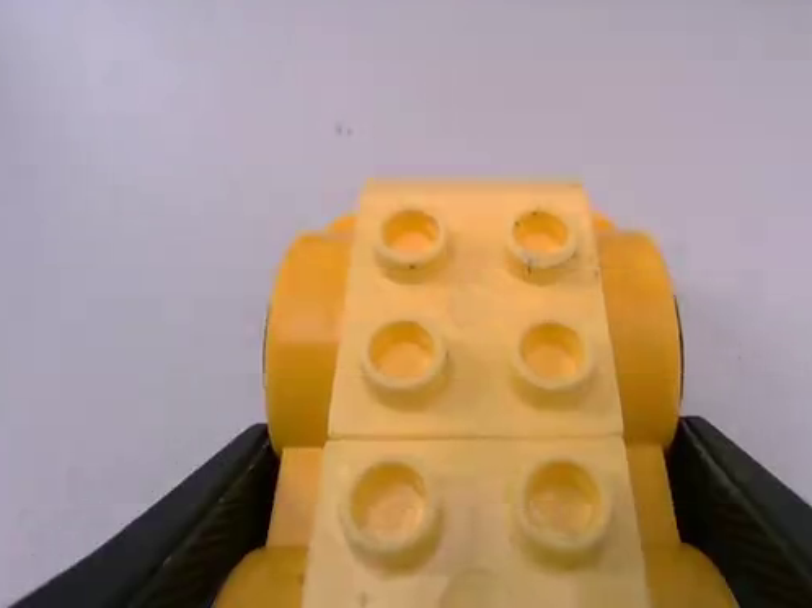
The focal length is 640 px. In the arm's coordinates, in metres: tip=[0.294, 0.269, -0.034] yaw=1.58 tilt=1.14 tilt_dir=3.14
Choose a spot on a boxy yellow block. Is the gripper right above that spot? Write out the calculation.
Boxy yellow block: at (475, 334)
Where the gripper would land: (484, 458)
Error right in the picture ≈ -0.001 m
Error up in the picture ≈ 0.002 m
Picture right, in the arm's axes = (cos(yaw), sin(yaw)) = (cos(1.58), sin(1.58)) = (-0.009, 1.000)
Picture up, in the arm's axes = (-sin(yaw), cos(yaw)) = (-1.000, -0.009)
Move = error right × picture right + error up × picture up = -0.001 × (-0.009, 1.000) + 0.002 × (-1.000, -0.009) = (-0.002, -0.001) m
New position = tip + move = (0.294, 0.269) + (-0.002, -0.001) = (0.292, 0.268) m
Length of the move = √((-0.002)² + (-0.001)²) = 0.002 m
Lined up (within 0.02 m)? 0.002 < 0.02, so yes
